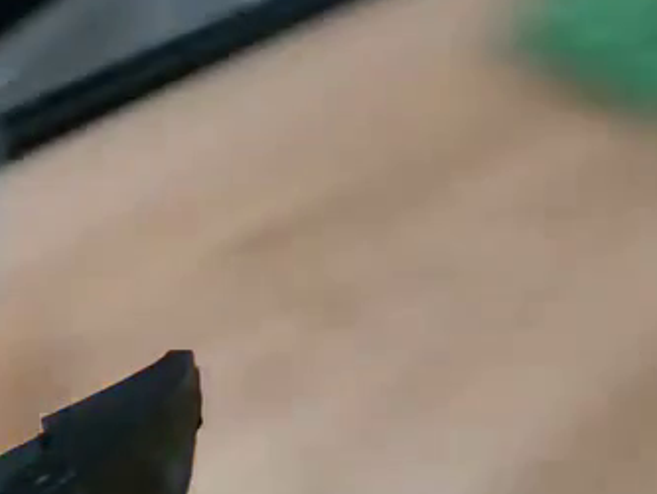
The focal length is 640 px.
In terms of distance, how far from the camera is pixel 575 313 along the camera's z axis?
0.351m

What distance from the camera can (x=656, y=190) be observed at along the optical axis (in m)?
0.398

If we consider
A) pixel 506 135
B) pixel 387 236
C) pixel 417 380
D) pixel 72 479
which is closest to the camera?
pixel 72 479

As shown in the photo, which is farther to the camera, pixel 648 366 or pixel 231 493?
pixel 648 366

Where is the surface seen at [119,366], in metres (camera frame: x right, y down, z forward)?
(-0.104, 0.059, 0.313)

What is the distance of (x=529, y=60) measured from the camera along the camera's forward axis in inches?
17.39

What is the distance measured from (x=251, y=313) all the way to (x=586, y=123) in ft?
0.829

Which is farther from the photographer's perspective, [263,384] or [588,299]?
[588,299]

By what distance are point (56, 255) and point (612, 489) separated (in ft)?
1.011

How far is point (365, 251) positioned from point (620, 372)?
151mm

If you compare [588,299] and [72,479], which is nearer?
[72,479]

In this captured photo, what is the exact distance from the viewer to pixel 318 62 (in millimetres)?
421

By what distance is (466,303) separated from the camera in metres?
0.348

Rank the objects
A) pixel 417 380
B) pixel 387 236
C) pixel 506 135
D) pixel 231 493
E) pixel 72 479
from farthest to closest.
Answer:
pixel 506 135 → pixel 387 236 → pixel 417 380 → pixel 231 493 → pixel 72 479

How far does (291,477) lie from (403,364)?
0.264ft

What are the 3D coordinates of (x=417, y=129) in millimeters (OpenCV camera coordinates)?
(55, -72, 403)

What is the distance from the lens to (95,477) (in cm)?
7.0

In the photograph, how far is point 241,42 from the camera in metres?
0.412

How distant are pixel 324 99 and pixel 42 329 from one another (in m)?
0.213

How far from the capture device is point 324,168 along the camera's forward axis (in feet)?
1.253

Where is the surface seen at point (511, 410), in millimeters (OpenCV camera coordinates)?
(94, 83, 321)

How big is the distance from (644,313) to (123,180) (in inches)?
11.92

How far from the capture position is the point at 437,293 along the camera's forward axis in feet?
1.146
